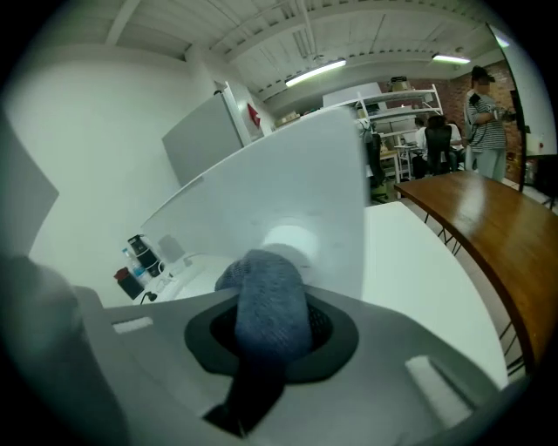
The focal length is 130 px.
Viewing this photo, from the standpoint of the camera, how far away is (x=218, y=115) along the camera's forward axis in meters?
0.522

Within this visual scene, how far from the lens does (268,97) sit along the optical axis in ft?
8.052

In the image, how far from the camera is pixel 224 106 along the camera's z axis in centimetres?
50.0

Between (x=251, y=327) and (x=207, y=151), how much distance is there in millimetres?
779

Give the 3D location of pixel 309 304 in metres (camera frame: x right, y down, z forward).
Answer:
(0.020, 0.053, 0.073)

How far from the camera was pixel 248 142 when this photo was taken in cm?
55.2

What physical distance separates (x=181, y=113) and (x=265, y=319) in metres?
1.493

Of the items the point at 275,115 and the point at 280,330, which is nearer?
the point at 280,330

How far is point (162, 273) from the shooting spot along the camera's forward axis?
1.768ft

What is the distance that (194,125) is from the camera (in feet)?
1.817

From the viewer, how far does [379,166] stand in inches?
55.24

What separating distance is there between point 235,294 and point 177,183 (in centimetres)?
104.1

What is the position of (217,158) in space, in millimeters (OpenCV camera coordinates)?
(-312, -319, 619)

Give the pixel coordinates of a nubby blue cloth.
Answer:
[268,300]

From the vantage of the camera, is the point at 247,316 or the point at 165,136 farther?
the point at 165,136

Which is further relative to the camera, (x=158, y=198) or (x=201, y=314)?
(x=158, y=198)

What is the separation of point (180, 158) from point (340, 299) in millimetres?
945

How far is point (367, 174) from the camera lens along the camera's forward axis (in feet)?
4.826
